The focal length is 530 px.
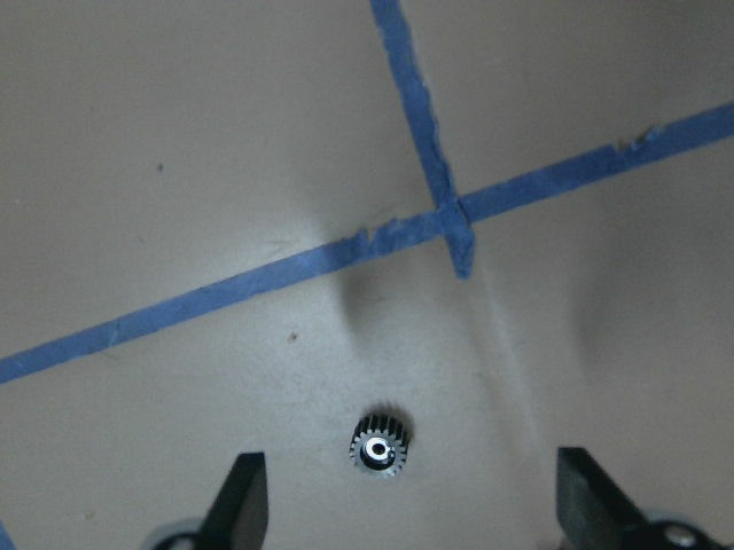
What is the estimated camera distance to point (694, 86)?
0.536ft

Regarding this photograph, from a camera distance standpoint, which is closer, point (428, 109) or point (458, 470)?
point (428, 109)

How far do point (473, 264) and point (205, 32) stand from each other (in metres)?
0.119

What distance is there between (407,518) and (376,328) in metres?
0.082

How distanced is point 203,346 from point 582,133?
156 millimetres

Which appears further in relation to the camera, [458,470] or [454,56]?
[458,470]

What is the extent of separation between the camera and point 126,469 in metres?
0.224

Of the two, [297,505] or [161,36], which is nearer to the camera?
[161,36]

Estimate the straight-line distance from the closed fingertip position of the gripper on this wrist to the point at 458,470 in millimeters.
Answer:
53

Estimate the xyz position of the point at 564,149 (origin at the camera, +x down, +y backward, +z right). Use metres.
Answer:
(-0.040, -0.172, 0.062)

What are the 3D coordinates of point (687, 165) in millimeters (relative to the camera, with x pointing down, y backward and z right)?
(-34, -169, 100)

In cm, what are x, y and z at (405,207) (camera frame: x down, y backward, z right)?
(-2.2, -18.3, 1.1)

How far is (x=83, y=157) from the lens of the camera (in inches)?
7.57

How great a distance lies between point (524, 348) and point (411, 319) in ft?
0.138

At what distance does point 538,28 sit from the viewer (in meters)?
0.165

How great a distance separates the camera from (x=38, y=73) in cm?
18.6

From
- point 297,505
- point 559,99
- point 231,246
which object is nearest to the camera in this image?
point 559,99

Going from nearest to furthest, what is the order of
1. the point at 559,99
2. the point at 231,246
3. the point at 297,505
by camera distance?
the point at 559,99 → the point at 231,246 → the point at 297,505

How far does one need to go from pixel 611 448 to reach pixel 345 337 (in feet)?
0.350

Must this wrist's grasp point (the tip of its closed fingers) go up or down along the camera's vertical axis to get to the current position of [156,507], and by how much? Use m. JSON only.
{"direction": "down", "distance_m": 0.041}

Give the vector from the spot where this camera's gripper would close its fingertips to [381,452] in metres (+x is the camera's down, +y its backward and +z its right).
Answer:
(0.008, -0.040, -0.008)

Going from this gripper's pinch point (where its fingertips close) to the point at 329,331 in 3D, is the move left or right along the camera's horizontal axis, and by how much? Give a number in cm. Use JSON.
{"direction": "left", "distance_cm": 2.7}

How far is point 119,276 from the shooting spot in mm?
203

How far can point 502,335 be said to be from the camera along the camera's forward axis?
0.623ft

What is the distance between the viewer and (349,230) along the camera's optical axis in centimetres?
18.8

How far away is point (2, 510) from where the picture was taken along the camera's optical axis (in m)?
0.237

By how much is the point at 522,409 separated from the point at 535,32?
130 mm
